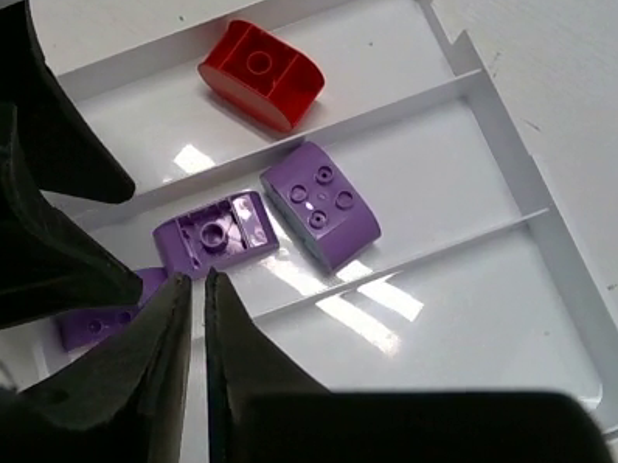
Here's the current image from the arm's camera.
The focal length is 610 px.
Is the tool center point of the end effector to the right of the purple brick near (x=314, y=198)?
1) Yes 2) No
2
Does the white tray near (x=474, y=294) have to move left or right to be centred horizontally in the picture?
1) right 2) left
2
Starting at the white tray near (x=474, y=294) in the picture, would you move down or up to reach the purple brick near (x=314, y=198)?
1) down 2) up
2
